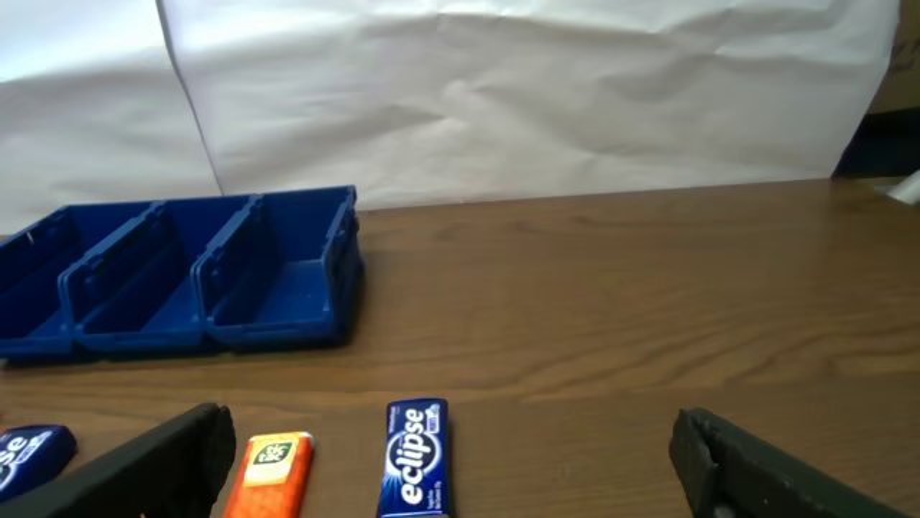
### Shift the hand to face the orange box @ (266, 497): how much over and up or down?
Left by 0.106 meters / down by 0.159 meters

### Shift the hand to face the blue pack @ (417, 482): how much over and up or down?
Left by 0.023 meters / down by 0.147 meters

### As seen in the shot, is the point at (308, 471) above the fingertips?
No

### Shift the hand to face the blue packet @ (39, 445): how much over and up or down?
Left by 0.256 meters / down by 0.158 meters

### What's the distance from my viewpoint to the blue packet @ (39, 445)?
0.284 meters

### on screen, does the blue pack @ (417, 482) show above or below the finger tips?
Below

